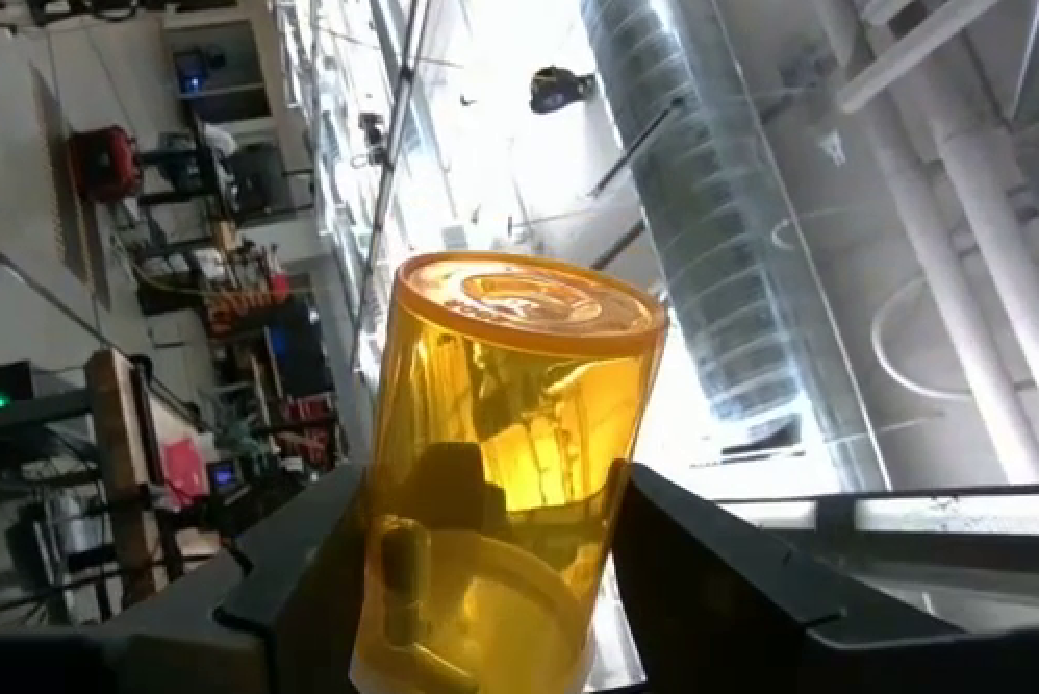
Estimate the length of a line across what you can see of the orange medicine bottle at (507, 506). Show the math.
Real size: about 3.6 cm
Endpoints: (364, 482), (612, 524)
Size in the image = sqrt((612 - 364)^2 + (524 - 482)^2) = 252 px
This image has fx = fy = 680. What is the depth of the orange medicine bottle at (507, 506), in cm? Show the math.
Depth = focal length * real size / size in the image = 680 * 3.6 / 252 = 9.7 cm
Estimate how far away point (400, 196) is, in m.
5.440
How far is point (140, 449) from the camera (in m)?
1.551
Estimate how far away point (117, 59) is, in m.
5.542
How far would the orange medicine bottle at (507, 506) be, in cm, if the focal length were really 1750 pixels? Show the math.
Depth = focal length * real size / size in the image = 1750 * 3.6 / 252 = 25.0 cm
